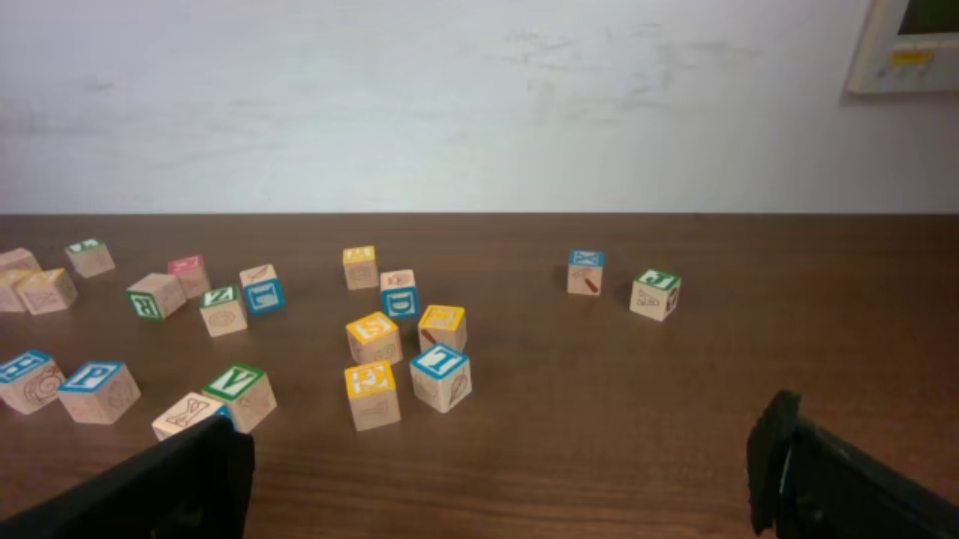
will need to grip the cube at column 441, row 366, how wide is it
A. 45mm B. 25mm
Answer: A
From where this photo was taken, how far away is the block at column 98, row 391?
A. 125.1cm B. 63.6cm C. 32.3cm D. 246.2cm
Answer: C
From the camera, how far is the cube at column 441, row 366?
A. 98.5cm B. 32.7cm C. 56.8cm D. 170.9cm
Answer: B
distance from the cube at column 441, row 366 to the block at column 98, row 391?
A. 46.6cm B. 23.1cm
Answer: B
